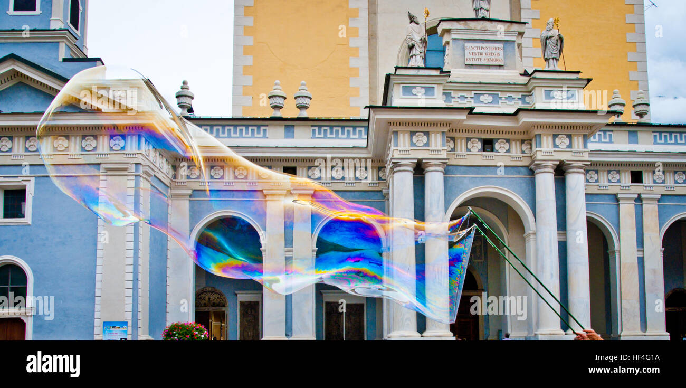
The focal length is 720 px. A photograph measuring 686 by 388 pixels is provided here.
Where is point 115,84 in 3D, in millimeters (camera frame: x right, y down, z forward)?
(-7054, -3400, 22172)

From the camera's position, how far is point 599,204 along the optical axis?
95.7 feet

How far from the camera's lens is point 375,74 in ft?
115

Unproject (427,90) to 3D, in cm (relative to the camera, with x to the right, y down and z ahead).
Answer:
(306, -374, 2586)

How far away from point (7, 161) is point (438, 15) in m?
20.8

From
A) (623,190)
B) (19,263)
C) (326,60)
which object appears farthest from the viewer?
(326,60)

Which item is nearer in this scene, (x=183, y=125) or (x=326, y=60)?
(x=183, y=125)

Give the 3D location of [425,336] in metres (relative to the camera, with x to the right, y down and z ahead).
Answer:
(2.78, 4.79, 24.06)

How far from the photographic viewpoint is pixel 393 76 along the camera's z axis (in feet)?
84.1

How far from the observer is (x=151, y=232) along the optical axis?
84.6 ft

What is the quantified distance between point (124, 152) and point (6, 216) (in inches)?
206

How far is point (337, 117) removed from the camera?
1247 inches

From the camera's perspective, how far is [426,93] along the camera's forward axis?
84.7 ft

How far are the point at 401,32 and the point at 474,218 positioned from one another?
11.8 metres

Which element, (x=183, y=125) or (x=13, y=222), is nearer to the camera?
(x=183, y=125)

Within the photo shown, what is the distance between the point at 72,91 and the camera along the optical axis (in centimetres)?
1709

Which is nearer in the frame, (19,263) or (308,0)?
(19,263)

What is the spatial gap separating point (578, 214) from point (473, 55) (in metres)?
7.20

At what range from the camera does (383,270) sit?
18.6 m

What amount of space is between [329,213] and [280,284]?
7.50 ft

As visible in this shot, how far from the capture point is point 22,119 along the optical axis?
25.0 metres

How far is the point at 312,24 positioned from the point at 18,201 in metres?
16.4

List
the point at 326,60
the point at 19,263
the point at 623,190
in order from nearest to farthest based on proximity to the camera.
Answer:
the point at 19,263, the point at 623,190, the point at 326,60
